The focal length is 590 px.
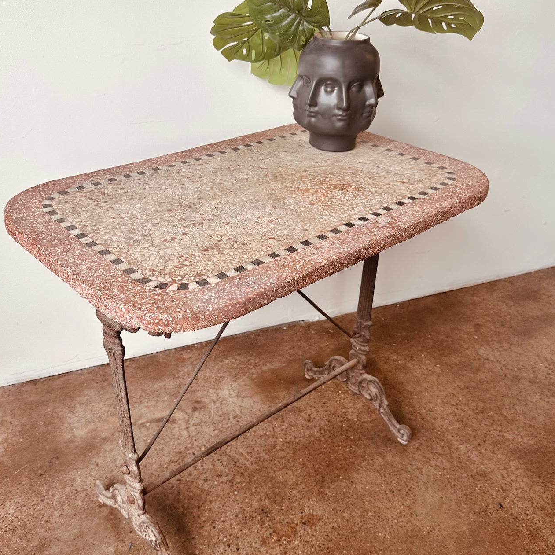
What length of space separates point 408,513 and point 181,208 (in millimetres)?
1159

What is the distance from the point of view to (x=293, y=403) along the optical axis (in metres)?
2.20

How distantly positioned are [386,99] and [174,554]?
1819 mm

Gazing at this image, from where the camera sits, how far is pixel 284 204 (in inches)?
57.8

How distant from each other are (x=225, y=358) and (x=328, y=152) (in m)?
1.02

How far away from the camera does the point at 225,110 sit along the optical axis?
2.14m

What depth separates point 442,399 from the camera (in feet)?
7.46

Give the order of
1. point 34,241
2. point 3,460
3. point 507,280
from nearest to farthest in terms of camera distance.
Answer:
point 34,241, point 3,460, point 507,280

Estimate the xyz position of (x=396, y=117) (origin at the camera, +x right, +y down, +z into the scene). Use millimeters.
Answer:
(485, -652, 2447)

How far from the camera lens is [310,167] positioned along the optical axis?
1691 mm

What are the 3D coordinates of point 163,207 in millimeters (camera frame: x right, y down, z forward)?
(-275, -168, 1434)

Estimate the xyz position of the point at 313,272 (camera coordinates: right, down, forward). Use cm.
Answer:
(7, -1, 121)

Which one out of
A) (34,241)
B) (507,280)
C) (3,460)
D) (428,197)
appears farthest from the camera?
(507,280)

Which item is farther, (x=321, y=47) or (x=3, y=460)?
(x=3, y=460)

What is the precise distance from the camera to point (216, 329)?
251cm

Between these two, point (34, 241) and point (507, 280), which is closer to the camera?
point (34, 241)

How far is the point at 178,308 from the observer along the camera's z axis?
105 cm

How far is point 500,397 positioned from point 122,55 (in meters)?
1.83

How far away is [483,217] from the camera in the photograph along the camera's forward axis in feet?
9.45

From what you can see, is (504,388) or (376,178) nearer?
(376,178)

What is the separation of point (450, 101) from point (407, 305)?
946 millimetres

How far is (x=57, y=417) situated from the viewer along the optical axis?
2.11 meters

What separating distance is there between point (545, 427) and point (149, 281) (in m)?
1.68
